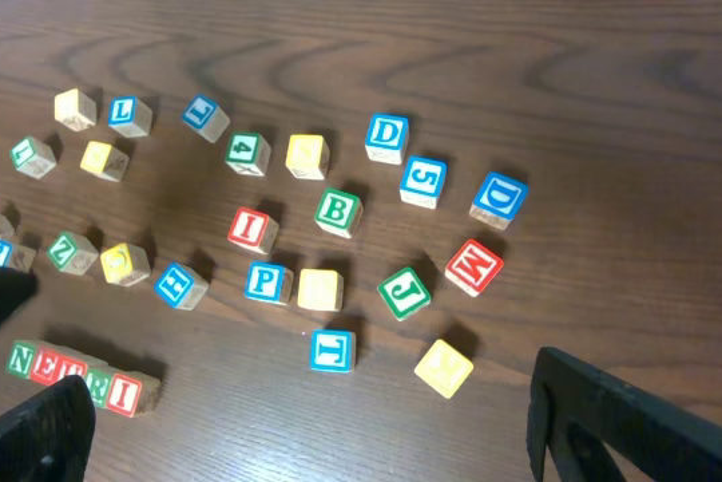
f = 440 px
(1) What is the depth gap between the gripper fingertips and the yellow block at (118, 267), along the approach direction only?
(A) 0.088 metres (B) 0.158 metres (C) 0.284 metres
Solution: C
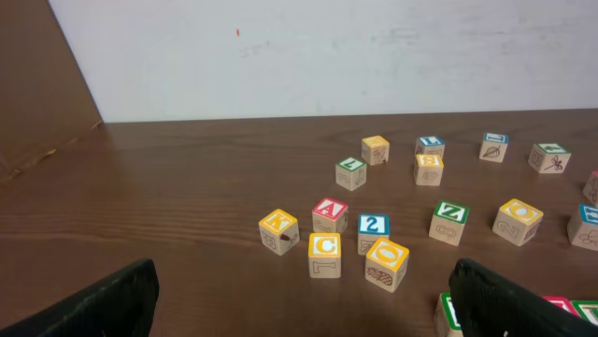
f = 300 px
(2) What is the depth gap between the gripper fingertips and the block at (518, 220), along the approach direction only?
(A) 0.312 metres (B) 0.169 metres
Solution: B
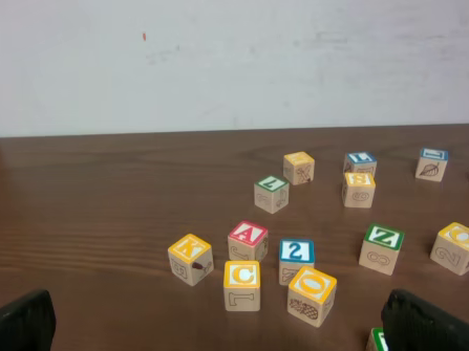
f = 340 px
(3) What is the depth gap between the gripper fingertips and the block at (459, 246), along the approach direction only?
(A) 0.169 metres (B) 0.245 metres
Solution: A
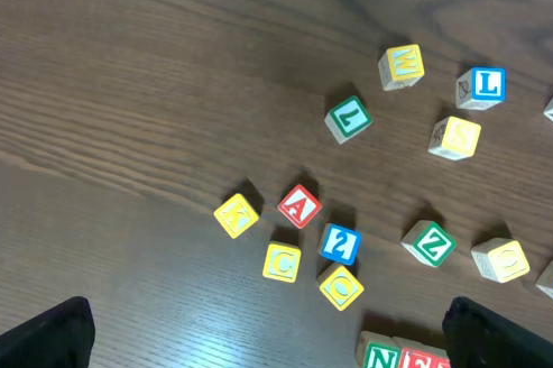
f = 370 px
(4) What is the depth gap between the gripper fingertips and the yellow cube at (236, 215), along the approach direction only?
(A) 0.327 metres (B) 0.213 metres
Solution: B
